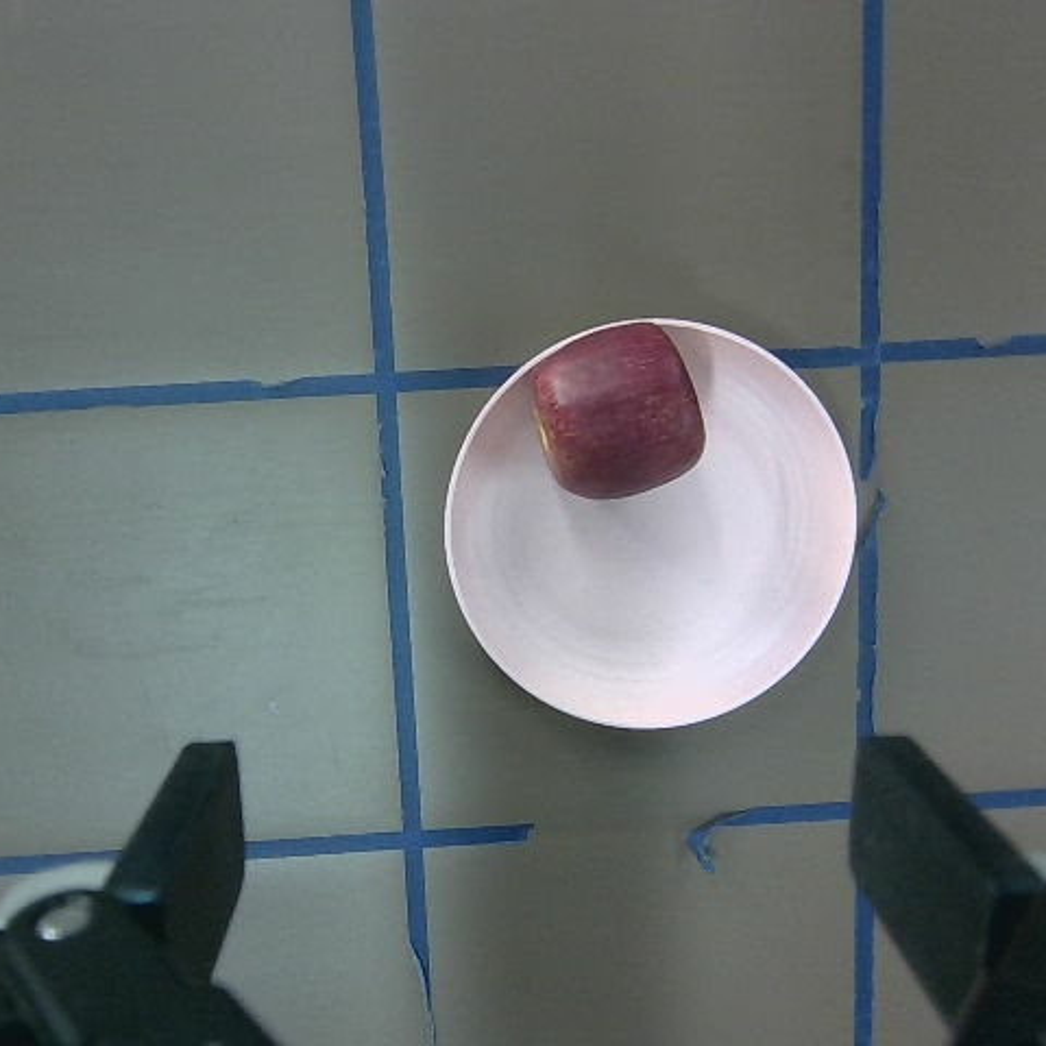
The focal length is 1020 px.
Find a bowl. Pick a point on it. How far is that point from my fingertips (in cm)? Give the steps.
Where the fingertips would meet: at (544, 767), depth ~ 15.9 cm
Bowl: at (643, 611), depth ~ 51.3 cm
Ahead = object depth - fingertip depth = 51.3 - 15.9 = 35.4 cm
Right of the fingertips ~ 7.5 cm
Down from the fingertips ~ 0.8 cm
Distance = sqrt(ahead**2 + right**2 + down**2) = sqrt(35.4**2 + 7.5**2 + 0.8**2) = 36.2 cm
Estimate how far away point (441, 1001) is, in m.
0.547
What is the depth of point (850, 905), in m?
0.546
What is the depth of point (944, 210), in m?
0.494
